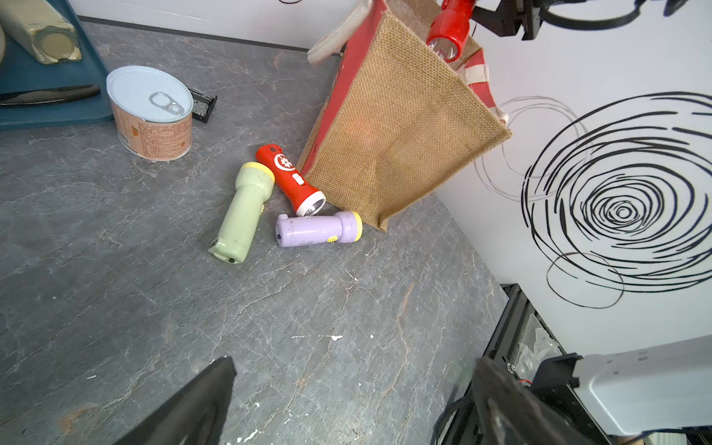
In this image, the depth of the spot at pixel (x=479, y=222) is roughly 62.0 cm.
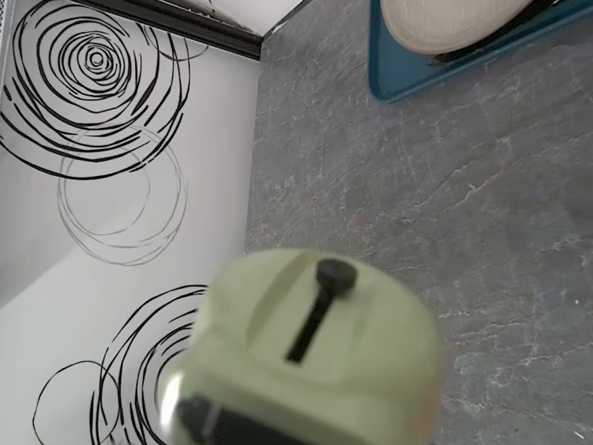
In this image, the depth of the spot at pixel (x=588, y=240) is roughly 27.9 cm.
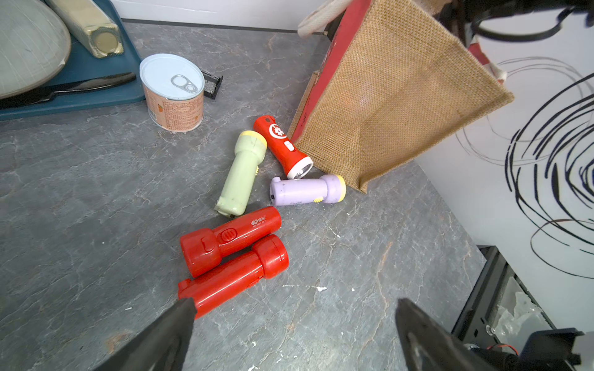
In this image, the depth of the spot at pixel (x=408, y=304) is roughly 8.5 cm.
